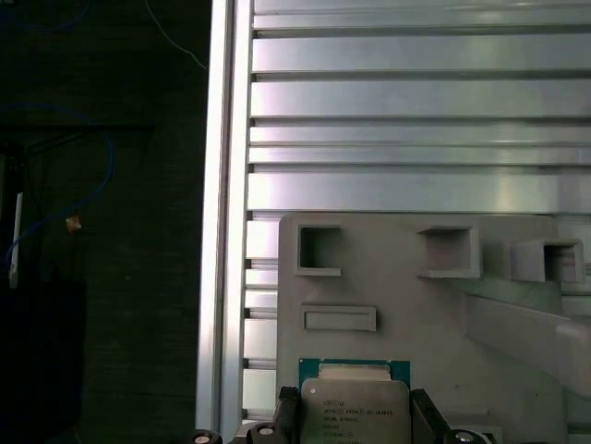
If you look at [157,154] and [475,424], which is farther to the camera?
[157,154]

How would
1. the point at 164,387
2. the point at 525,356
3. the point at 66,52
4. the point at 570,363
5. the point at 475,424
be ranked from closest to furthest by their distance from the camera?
1. the point at 570,363
2. the point at 525,356
3. the point at 475,424
4. the point at 164,387
5. the point at 66,52

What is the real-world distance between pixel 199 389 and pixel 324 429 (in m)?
0.201

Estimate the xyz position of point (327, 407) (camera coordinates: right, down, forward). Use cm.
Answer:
(1.0, 5.9, 12.0)

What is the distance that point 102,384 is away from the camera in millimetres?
1061

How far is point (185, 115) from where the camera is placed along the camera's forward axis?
3.703 feet

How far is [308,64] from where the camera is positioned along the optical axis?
0.305 metres

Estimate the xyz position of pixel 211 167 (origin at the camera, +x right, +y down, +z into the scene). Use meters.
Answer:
(-0.070, -0.048, 0.302)

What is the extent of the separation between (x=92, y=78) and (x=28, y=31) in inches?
11.42

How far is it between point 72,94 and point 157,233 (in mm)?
539

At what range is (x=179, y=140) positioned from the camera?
3.678ft

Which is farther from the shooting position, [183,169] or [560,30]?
[183,169]

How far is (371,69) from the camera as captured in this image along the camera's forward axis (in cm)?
30.0

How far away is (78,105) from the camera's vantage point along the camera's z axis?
115.3 centimetres

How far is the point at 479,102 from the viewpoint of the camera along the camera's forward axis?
11.59 inches

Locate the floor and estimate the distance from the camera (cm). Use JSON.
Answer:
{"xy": [102, 232], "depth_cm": 110.3}

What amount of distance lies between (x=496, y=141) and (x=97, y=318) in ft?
3.748

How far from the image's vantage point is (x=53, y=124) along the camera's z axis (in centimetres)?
115.0
